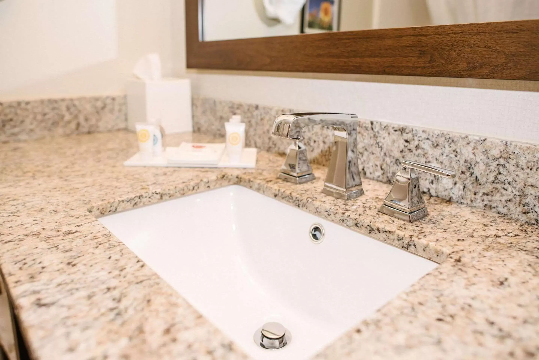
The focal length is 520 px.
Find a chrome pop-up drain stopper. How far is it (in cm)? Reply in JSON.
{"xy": [272, 336], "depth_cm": 73.7}
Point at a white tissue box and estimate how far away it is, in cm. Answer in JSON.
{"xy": [160, 103], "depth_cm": 125.8}
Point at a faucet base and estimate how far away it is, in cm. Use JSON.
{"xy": [403, 214], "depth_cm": 75.1}
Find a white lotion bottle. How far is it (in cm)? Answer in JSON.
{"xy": [235, 138], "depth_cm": 100.8}
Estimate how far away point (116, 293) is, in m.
0.580
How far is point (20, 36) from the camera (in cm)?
115.2
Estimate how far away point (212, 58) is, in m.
1.226
